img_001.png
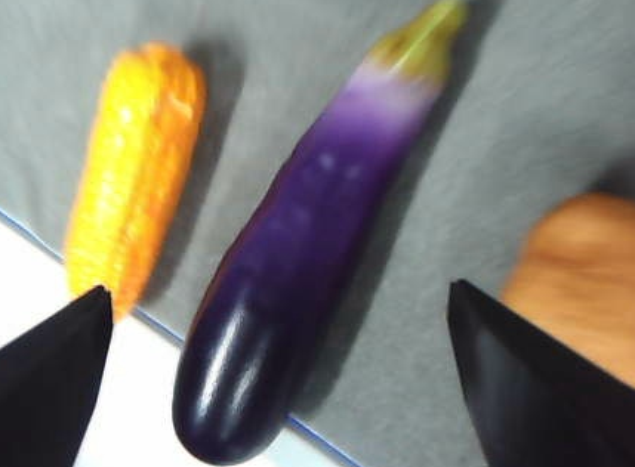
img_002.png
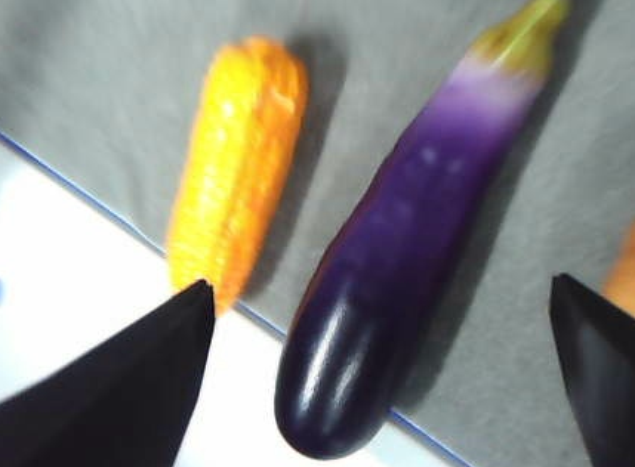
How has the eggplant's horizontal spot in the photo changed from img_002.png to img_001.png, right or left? left
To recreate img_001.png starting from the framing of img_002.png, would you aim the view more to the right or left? right
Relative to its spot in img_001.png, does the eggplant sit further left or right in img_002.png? right
